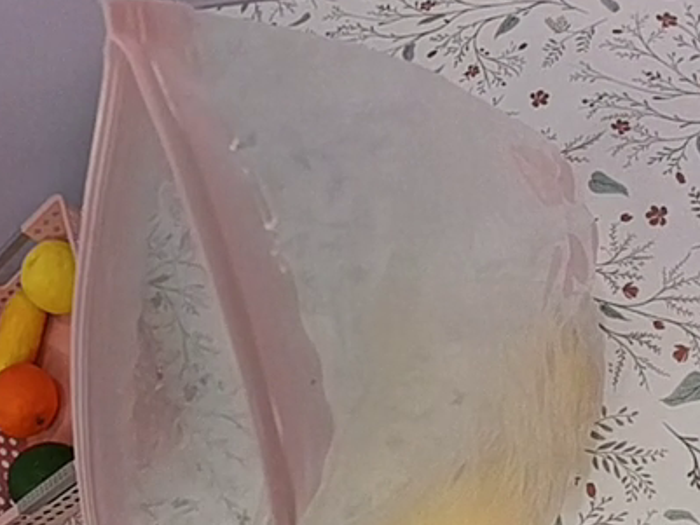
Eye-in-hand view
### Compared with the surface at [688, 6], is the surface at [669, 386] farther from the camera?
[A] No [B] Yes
A

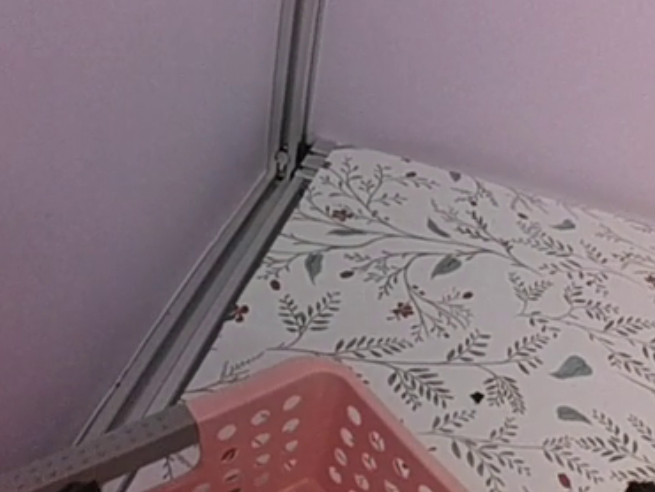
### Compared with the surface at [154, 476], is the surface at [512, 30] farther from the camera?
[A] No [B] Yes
B

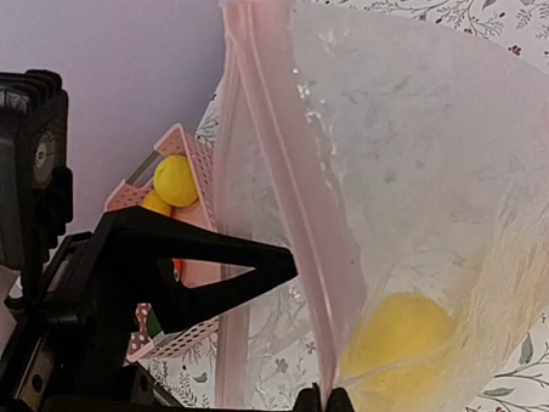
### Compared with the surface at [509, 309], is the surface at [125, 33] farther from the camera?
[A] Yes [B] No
A

